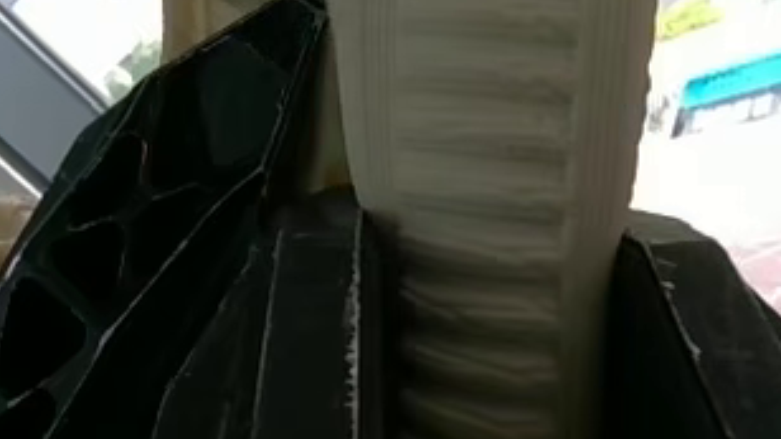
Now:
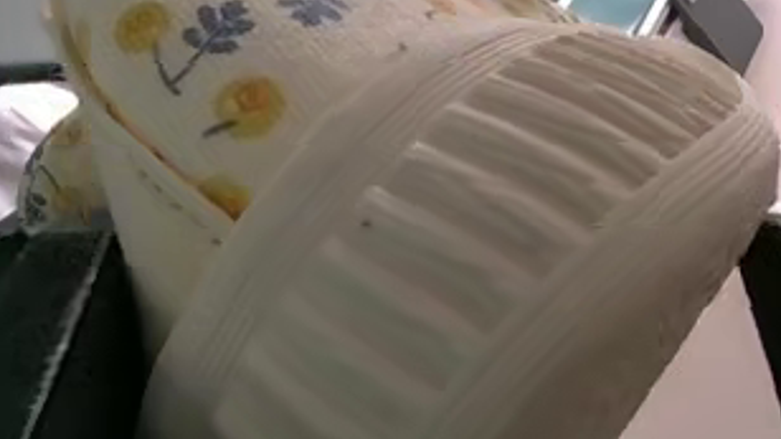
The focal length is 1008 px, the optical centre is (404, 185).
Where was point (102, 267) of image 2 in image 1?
on the gripper
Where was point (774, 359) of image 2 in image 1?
on the gripper
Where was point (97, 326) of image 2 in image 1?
on the gripper
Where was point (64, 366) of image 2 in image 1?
on the gripper
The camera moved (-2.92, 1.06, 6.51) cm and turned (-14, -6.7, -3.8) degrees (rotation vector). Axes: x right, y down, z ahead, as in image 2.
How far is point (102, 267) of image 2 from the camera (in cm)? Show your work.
Same point in image 1: it moves with the camera, so can't triangulate
Depth: about 7.7 cm
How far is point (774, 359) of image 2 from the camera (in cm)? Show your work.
Same point in image 1: it moves with the camera, so can't triangulate
Depth: about 9.3 cm
